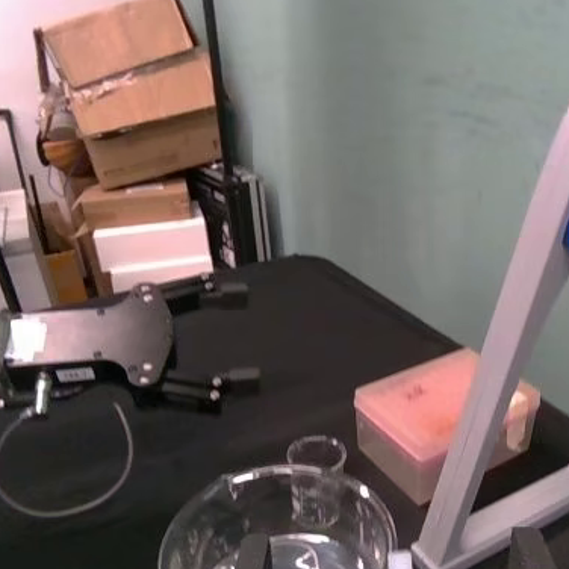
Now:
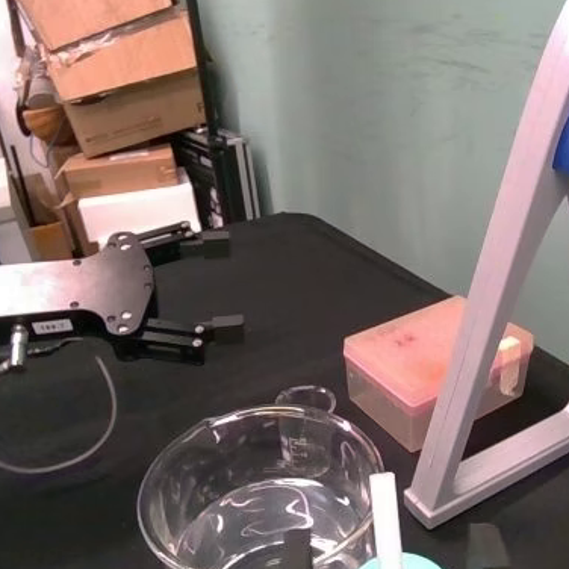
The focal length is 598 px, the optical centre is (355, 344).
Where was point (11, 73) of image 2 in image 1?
[34, 107]
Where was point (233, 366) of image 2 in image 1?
[245, 411]
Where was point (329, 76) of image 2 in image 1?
[343, 121]
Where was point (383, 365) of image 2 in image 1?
[393, 417]
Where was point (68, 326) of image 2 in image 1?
[90, 374]
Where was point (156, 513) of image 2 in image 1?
[175, 568]
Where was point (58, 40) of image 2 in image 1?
[82, 77]
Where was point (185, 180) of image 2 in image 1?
[198, 214]
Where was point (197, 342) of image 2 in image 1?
[214, 395]
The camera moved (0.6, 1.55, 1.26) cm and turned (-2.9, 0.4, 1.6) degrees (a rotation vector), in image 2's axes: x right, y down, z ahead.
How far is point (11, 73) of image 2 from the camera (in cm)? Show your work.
In image 1: (34, 107)
Lens distortion: small
Without the rotation = (34, 107) rotated by (2.9, -0.4, -1.6) degrees = (15, 80)
Parallax in y = 80 - 73 = 7 px, too small to triangulate
Depth: about 216.0 cm
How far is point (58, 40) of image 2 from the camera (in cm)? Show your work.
In image 1: (82, 77)
Lens distortion: small
Without the rotation = (82, 77) rotated by (2.9, -0.4, -1.6) degrees = (62, 47)
Parallax in y = 47 - 40 = 7 px, too small to triangulate
Depth: about 149.6 cm
